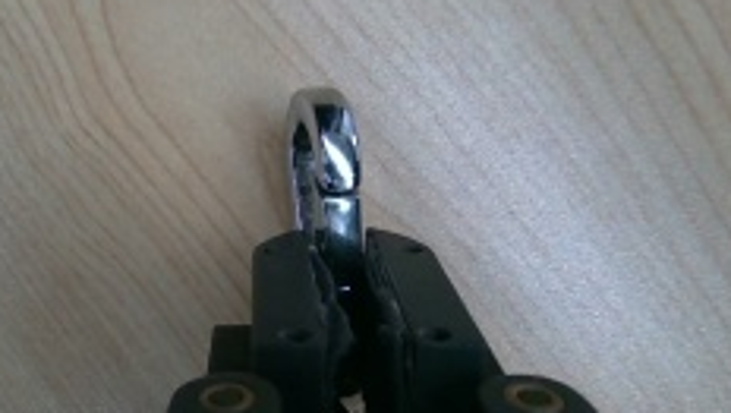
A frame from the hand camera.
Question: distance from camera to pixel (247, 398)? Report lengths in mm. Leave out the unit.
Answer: 67

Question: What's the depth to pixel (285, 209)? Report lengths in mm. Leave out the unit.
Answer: 117

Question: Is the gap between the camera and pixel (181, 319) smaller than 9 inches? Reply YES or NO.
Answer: YES.

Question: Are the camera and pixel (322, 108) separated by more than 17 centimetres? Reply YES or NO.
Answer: NO.

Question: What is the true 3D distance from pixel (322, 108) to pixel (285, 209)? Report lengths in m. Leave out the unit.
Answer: 0.04

